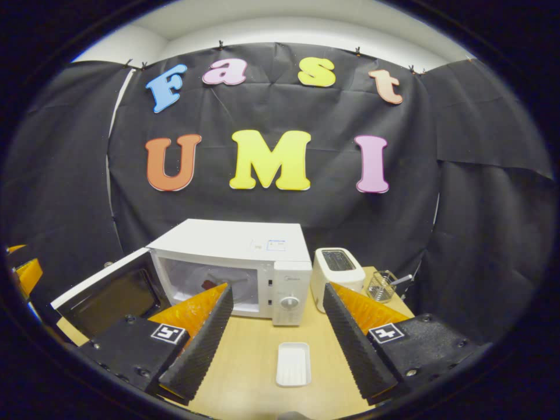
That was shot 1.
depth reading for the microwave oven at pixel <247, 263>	39.1 cm
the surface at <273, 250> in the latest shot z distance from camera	43.6 cm
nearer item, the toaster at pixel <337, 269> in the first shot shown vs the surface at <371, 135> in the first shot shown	The toaster at pixel <337, 269> in the first shot shown
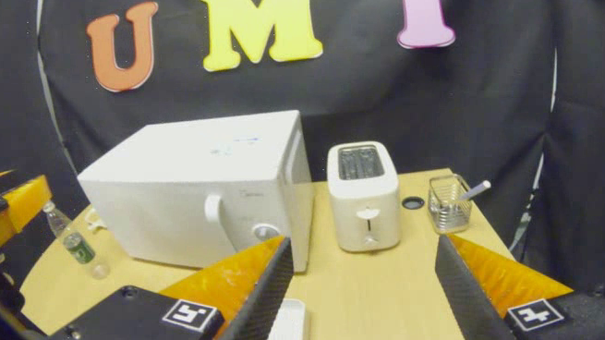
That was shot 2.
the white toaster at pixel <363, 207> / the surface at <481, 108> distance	57.5 cm
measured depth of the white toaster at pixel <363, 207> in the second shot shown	50.6 cm
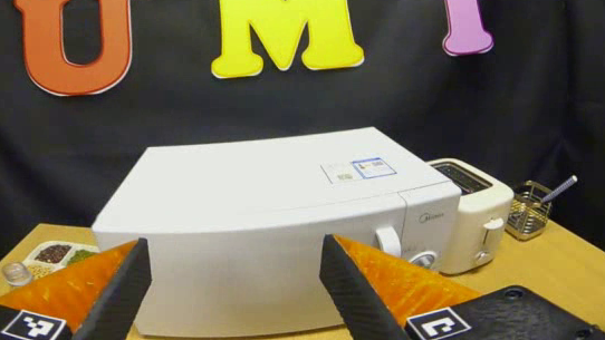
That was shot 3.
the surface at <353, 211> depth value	33.8 cm
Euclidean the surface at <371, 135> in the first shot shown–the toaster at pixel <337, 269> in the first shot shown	70.9 cm
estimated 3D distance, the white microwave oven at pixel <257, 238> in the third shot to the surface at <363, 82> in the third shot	54.9 cm
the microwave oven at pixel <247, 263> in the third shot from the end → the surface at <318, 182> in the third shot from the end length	57.1 cm
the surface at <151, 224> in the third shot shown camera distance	30.7 cm
